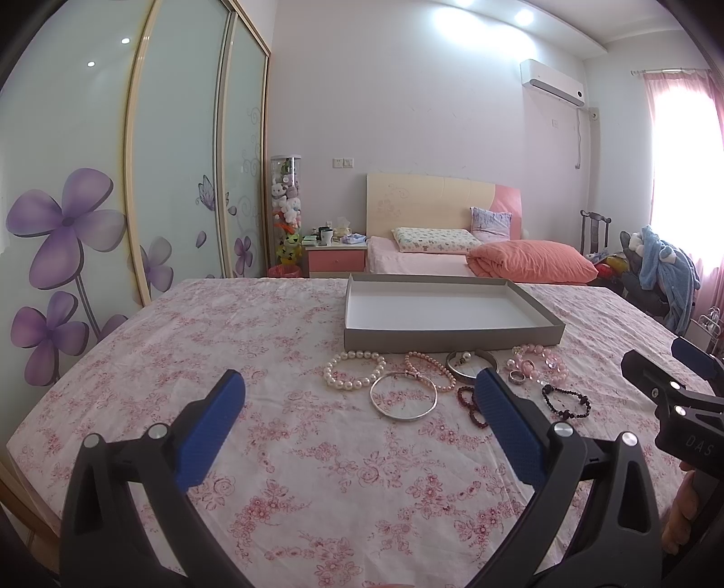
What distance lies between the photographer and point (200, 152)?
1138mm

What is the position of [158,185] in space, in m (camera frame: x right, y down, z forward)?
(-0.831, -0.449, 0.850)

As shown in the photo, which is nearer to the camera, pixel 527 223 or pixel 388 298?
pixel 388 298

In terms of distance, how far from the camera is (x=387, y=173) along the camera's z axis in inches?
85.54

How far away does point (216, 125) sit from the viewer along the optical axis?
48.09 inches

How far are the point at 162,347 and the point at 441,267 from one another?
1.598 m

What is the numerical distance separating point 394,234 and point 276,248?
975 millimetres

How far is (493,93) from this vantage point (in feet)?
6.250

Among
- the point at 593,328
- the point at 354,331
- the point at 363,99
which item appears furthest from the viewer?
the point at 363,99

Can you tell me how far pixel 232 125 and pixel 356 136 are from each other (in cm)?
106.9

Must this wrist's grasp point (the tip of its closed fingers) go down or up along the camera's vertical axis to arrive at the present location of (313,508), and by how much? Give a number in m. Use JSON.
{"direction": "down", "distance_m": 0.116}

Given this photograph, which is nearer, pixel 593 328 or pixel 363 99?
pixel 593 328

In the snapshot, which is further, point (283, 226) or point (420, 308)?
point (283, 226)

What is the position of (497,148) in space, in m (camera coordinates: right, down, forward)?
(1.289, -1.379, 2.123)

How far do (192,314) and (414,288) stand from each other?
1.342 feet

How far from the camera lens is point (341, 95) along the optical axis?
1930mm

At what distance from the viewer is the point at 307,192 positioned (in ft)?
7.352

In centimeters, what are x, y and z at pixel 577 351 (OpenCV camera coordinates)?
(32.8, 8.5, 32.2)

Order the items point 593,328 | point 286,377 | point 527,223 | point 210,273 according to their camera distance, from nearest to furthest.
point 286,377
point 593,328
point 210,273
point 527,223

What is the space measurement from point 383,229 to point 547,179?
6.126ft

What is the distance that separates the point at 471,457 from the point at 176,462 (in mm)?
220

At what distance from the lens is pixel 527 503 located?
0.138m

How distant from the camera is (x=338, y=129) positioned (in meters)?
2.050

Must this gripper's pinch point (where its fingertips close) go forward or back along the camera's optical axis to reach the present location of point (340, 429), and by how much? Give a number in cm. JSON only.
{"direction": "forward", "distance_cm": 9.7}

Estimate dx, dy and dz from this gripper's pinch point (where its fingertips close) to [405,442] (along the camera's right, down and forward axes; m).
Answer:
(0.038, 0.092, 0.083)

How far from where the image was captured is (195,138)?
1.063 meters

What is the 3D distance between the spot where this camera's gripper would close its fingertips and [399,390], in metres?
0.165
